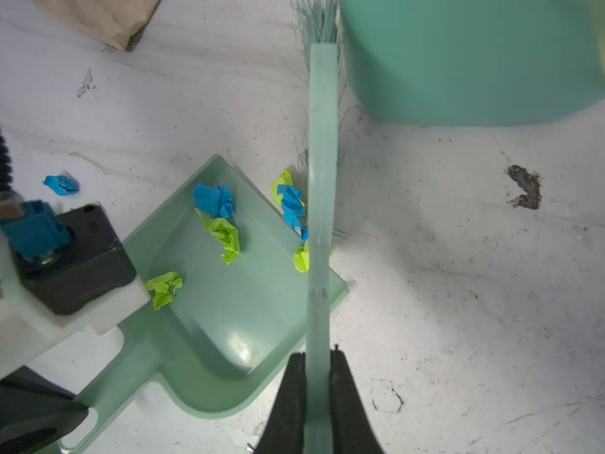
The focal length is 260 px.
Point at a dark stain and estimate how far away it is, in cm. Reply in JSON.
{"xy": [529, 180], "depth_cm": 18.1}
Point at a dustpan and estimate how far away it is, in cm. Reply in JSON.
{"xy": [214, 345], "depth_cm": 19.8}
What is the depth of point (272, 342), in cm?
19.2
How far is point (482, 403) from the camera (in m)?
0.167
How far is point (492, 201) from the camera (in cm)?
18.3
